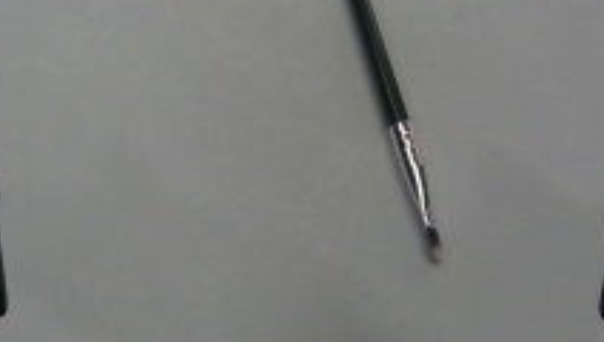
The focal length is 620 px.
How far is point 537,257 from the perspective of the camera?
0.160 metres

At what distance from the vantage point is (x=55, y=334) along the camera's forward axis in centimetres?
14.8

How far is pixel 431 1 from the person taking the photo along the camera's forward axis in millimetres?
198

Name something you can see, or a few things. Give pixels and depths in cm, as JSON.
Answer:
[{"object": "thin brush", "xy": [371, 41], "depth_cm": 18.9}]

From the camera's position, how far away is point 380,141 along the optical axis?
0.175 m

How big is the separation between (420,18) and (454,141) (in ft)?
0.143

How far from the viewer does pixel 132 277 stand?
15.5 cm

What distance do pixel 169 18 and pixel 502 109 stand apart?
10.4cm

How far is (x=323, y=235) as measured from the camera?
0.530 ft

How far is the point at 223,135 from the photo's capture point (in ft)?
0.573

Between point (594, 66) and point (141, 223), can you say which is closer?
point (141, 223)

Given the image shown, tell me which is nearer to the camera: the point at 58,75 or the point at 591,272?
the point at 591,272

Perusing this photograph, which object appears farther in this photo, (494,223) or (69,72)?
(69,72)

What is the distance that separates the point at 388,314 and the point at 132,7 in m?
0.124

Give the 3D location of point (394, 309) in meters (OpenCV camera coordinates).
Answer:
(0.022, 0.034, 0.153)

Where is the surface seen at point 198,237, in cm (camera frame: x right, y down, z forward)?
(-2.8, 1.8, 16.1)

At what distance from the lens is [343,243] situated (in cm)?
16.1
